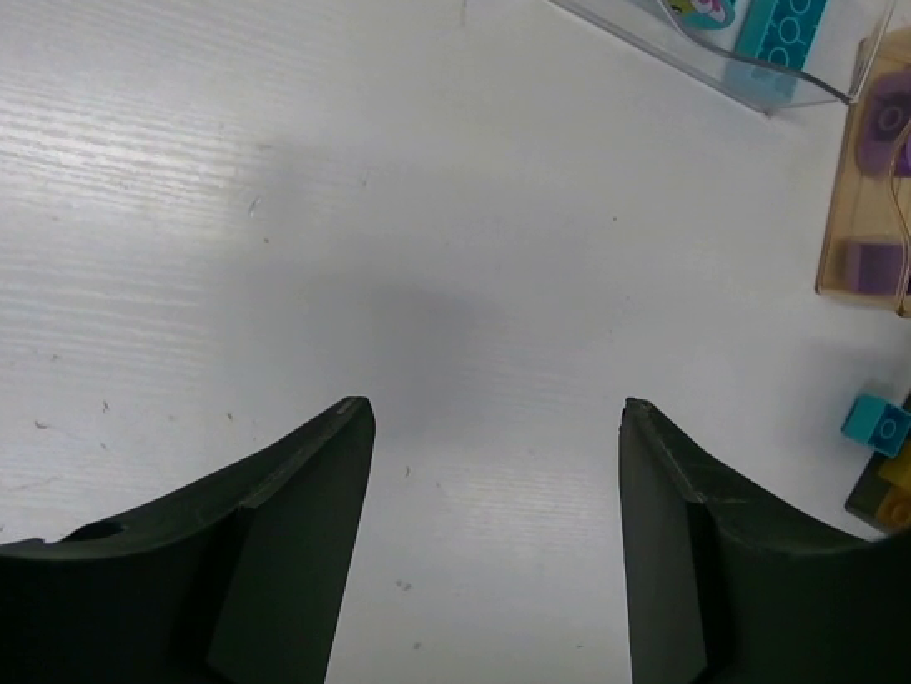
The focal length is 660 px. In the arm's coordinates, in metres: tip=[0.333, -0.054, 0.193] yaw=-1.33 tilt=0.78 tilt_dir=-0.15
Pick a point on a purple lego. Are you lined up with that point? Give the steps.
Purple lego: pixel (895, 95)
Spot straight below the gripper: (362, 314)
Error right in the image ~ 0.297 m
Error up in the image ~ 0.119 m
Image right, in the arm's axes = (cos(yaw), sin(yaw)) = (cos(-1.33), sin(-1.33)) = (0.238, -0.971)
Image up, in the arm's axes = (-sin(yaw), cos(yaw)) = (0.971, 0.238)
Move = error right * image right + error up * image up = 0.297 * (0.238, -0.971) + 0.119 * (0.971, 0.238) = (0.186, -0.260) m
Target = tip + move = (0.333, -0.054) + (0.186, -0.260) = (0.519, -0.314) m
Length of the move = sqrt(0.186**2 + (-0.260)**2) = 0.320 m
Lined up (within 0.02 m)? 0.320 >= 0.02, so no
